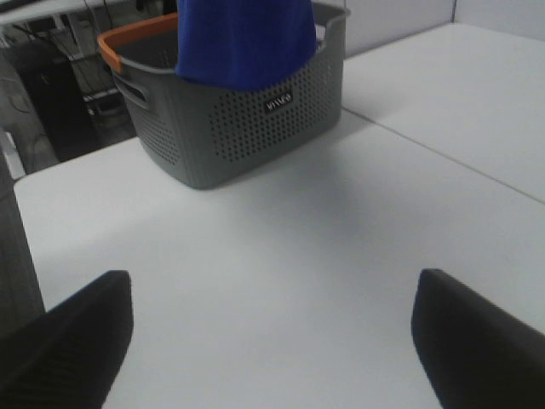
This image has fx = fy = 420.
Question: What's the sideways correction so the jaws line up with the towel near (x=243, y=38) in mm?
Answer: left 23

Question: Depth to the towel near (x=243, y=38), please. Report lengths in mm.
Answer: 448

